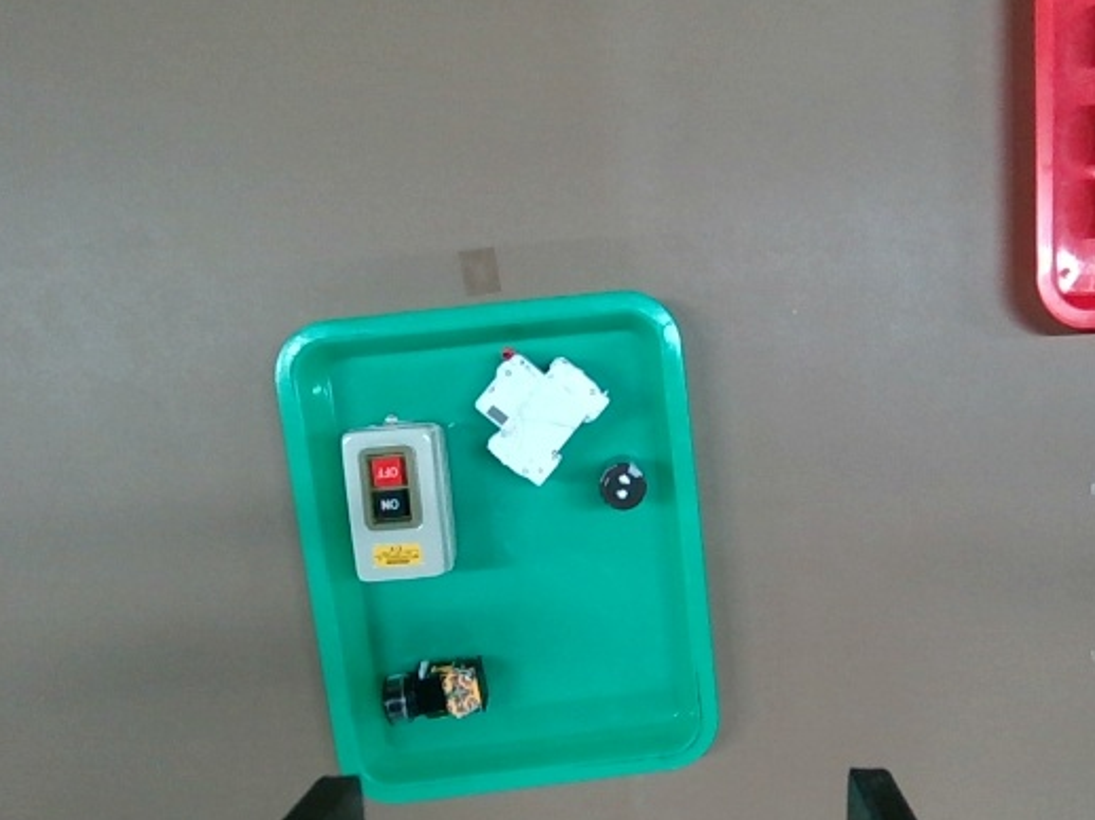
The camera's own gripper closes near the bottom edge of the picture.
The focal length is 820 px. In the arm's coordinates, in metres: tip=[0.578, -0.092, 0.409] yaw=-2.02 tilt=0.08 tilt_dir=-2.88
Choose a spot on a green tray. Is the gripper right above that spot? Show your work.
Green tray: pixel (578, 597)
Where the gripper would land: (616, 492)
Offset right in the picture ≈ -0.030 m
Offset up in the picture ≈ -0.083 m
Picture right, in the arm's axes = (cos(yaw), sin(yaw)) = (cos(-2.02), sin(-2.02)) = (-0.434, -0.901)
Picture up, in the arm's axes = (-sin(yaw), cos(yaw)) = (0.901, -0.434)
Move = offset right × picture right + offset up × picture up = -0.030 × (-0.434, -0.901) + (-0.083) × (0.901, -0.434) = (-0.062, 0.063) m
New position = tip + move = (0.578, -0.092) + (-0.062, 0.063) = (0.516, -0.029) m
Distance to move = √((-0.062)² + 0.063²) = 0.088 m
Lined up (within 0.02 m)? 0.088 ≥ 0.02, so no
